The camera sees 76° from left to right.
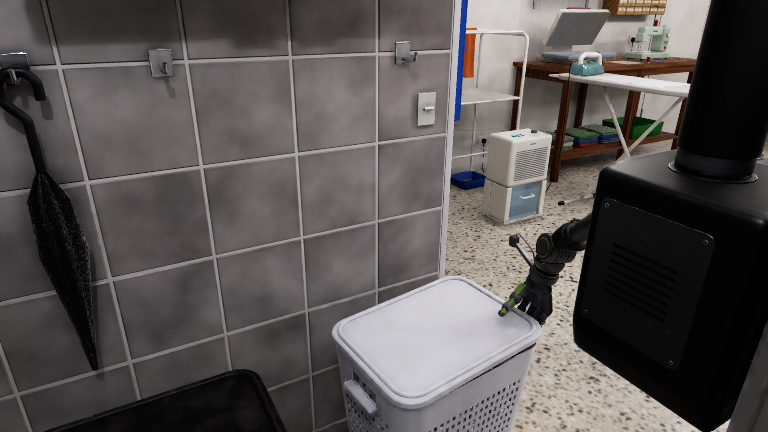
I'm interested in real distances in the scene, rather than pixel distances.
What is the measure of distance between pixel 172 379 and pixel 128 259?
0.325 metres

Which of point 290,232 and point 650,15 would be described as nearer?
point 290,232

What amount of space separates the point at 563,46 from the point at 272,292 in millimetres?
3655

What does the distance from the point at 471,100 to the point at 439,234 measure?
215.8 cm

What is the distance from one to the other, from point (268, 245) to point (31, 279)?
0.454m

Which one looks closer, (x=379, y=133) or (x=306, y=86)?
(x=306, y=86)

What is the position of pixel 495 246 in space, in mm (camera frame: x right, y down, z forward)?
(652, 178, 2877)

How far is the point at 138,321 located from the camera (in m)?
1.053

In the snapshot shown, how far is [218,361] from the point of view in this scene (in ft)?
3.887

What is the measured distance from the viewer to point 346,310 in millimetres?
1326

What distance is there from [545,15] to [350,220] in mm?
3560

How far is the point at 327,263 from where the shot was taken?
1243 millimetres

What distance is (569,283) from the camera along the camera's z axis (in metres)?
2.494

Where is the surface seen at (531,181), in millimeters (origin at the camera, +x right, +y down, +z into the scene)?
(936, -219, 3122)

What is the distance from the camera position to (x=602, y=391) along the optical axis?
1.791 m

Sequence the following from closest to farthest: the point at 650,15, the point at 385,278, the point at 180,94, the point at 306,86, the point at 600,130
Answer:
the point at 180,94, the point at 306,86, the point at 385,278, the point at 600,130, the point at 650,15

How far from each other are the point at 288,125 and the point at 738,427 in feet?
3.019

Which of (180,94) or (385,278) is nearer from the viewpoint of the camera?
(180,94)

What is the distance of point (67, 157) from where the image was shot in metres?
0.885

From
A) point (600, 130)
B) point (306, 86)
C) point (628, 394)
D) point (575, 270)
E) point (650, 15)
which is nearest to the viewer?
point (306, 86)

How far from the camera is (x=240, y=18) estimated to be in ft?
3.107

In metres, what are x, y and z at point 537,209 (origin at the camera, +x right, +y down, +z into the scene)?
(1.018, -0.043, 3.260)

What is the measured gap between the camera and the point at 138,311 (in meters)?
1.046
